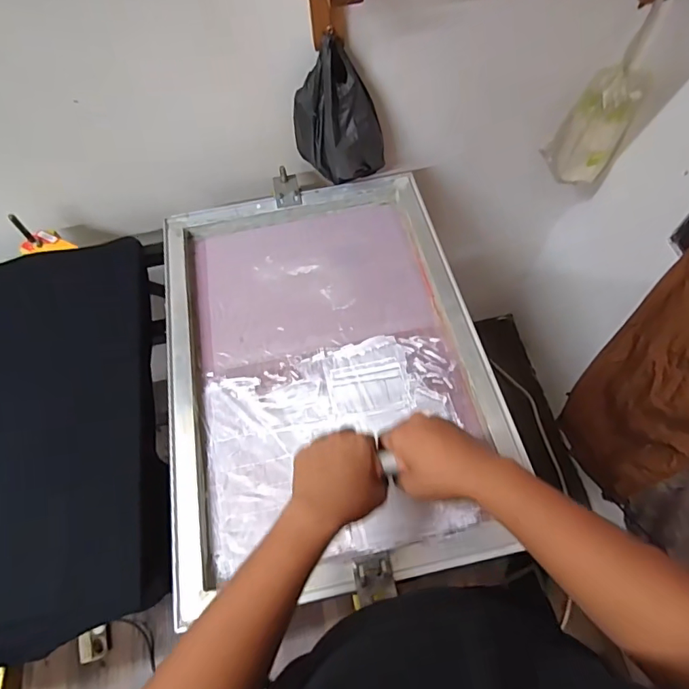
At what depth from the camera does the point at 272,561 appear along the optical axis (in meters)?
0.42

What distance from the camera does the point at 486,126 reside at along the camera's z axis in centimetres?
115.8

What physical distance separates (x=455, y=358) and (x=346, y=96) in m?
0.46

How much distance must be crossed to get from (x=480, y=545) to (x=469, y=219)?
1.07m

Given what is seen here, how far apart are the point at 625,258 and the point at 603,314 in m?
0.18

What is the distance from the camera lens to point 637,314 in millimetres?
1016

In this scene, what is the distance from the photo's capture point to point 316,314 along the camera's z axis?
0.79 m

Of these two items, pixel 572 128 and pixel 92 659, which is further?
pixel 92 659

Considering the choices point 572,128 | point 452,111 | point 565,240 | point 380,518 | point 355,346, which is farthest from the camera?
point 565,240

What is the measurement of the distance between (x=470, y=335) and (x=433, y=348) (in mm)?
59

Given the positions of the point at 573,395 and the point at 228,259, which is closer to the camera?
the point at 228,259

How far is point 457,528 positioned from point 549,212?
95.7 centimetres

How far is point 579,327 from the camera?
4.335 ft

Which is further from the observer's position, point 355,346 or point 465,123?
point 465,123

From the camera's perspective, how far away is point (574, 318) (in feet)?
4.36

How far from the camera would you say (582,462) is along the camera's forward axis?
1.28 metres

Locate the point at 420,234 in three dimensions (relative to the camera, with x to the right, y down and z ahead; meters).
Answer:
(0.133, -0.190, 0.842)

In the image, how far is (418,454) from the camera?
20.04 inches

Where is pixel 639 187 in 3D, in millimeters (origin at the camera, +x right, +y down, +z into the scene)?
(590, -315, 973)

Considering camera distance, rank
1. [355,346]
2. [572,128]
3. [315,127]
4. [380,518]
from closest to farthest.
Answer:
[380,518] < [355,346] < [315,127] < [572,128]

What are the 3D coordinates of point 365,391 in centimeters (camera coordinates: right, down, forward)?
(3.2, 6.9, 71.7)

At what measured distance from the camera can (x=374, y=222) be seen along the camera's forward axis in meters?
0.88

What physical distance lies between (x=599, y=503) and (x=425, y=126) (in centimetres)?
115.7
